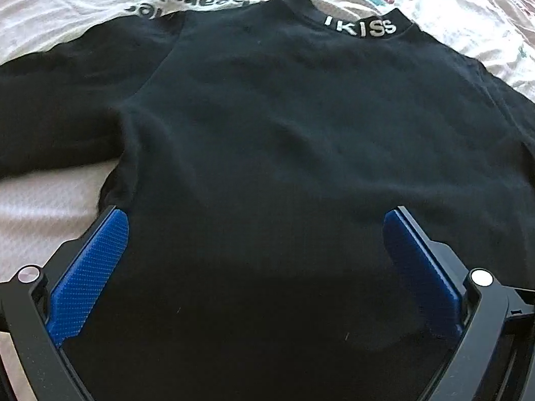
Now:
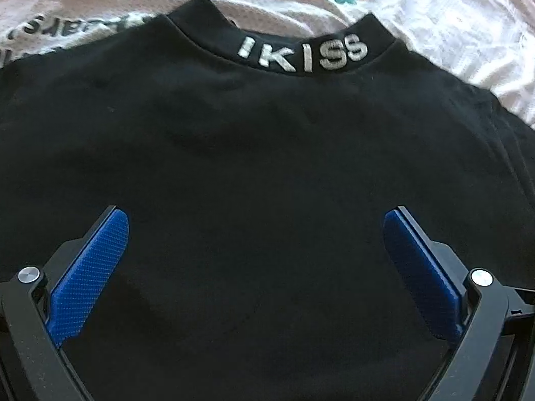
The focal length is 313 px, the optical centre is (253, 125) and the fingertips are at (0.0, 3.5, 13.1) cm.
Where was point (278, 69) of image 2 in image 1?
[347, 33]
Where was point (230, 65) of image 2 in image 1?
[321, 28]
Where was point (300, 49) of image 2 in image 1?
[358, 24]
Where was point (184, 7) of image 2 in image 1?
out of view
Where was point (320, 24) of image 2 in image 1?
[366, 14]
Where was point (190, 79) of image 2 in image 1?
[301, 31]
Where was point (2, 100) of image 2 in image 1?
[172, 34]
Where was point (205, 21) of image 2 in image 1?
[305, 3]
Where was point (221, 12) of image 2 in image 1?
[311, 1]
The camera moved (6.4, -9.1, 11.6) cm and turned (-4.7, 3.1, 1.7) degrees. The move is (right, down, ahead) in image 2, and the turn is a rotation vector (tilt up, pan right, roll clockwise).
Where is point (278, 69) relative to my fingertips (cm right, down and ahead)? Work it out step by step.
In image 1: (347, 33)
Lens distortion: too large to triangulate
Depth by eye ≈ 19.2 cm
Right of the camera = (x − centre x) × depth / focal length = (278 − 253) × 19.2 / 313 = 1.5 cm
Down from the camera = (y − centre y) × depth / focal length = (69 − 125) × 19.2 / 313 = -3.4 cm
From the fingertips = (right, down, depth) − fingertips = (1.5, -3.4, 19.2) − (0.0, 3.5, 13.1) = (1.5, -6.9, 6.1) cm
Would closing now pinch that exact spot? no
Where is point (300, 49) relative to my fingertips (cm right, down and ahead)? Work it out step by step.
In image 1: (358, 24)
Lens distortion: too large to triangulate
Depth by eye ≈ 20.0 cm
Right of the camera ≈ 3.1 cm
Down from the camera ≈ -5.0 cm
From the fingertips = (right, down, depth) − fingertips = (3.1, -5.0, 20.0) − (0.0, 3.5, 13.1) = (3.1, -8.5, 6.9) cm
Would closing now pinch that exact spot? no
